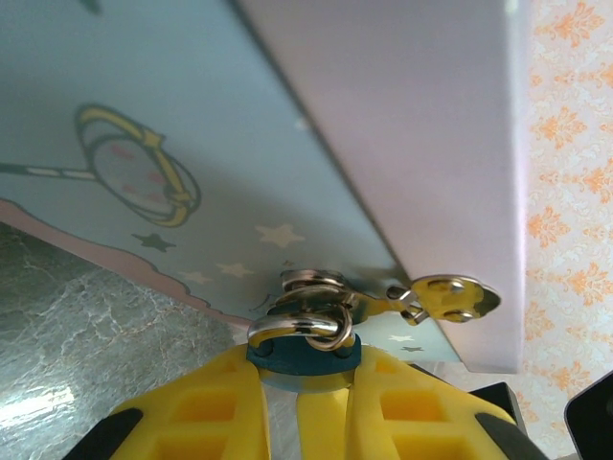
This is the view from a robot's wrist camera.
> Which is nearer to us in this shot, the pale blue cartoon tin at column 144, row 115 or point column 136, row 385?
The pale blue cartoon tin at column 144, row 115 is nearer.
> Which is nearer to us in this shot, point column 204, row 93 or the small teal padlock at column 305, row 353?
Point column 204, row 93 is nearer.
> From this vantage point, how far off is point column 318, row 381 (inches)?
I'd say 3.1 inches.
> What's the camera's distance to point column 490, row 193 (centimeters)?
The camera is 5.2 centimeters from point column 490, row 193.
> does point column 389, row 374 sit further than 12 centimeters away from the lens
No
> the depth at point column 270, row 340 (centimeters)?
8.1 centimeters, roughly.
